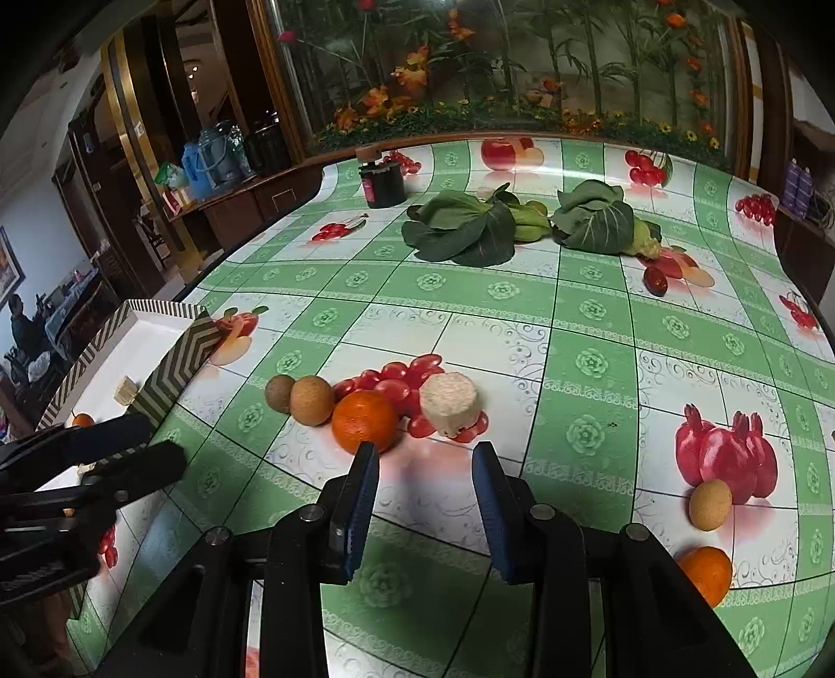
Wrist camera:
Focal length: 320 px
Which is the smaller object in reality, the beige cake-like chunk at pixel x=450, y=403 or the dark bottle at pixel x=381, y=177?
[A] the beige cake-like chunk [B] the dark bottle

A

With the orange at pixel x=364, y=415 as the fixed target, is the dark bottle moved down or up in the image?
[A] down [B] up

A

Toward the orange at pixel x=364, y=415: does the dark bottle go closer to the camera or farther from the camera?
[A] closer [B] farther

A

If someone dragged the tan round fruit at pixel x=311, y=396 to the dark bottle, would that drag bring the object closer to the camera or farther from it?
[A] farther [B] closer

A

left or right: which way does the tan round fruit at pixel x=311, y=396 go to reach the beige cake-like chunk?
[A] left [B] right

B

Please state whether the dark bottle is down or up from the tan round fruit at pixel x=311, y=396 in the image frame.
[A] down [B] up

B

